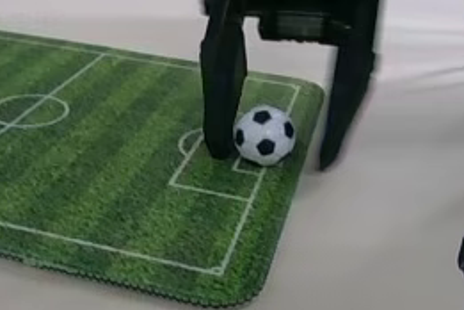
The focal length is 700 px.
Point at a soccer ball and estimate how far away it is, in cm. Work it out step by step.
Position in the image: (264, 136)
Edges: (236, 149), (291, 122)
Span in pixels = √((291 − 236)² + (149 − 122)²) = 61 px
Real span ≈ 2.4 cm
Distance from the camera = focal length × real span / span in pixels = 700 × 2.4 / 61 = 27.5 cm
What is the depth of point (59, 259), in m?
0.208
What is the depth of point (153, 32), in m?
0.415
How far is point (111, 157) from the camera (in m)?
0.269
